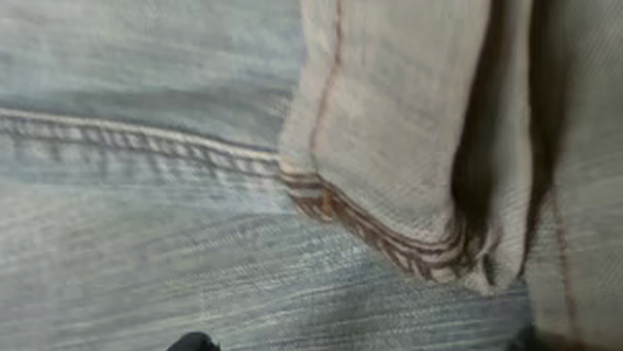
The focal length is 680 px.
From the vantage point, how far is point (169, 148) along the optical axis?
164 mm

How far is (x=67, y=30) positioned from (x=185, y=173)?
5.4 cm

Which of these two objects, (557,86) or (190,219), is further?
(190,219)

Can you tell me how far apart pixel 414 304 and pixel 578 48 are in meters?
0.057

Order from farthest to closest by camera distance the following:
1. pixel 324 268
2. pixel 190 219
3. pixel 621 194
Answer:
1. pixel 190 219
2. pixel 324 268
3. pixel 621 194

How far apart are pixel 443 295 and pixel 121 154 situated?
0.296 ft

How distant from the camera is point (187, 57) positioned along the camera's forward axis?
0.519 feet

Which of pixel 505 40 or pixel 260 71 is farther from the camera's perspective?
pixel 260 71

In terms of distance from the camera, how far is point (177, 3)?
157 millimetres

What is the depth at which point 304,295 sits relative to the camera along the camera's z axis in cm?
14.6

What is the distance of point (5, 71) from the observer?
0.196m

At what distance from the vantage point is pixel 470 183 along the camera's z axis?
120 mm

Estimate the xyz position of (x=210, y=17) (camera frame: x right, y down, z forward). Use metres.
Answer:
(-0.023, -0.036, 0.153)

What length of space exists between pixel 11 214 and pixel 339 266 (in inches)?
4.36

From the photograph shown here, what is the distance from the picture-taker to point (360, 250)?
0.138 metres

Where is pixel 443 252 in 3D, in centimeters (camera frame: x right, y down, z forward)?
(2.4, 1.4, 12.4)

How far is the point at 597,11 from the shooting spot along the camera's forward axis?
10.6 centimetres
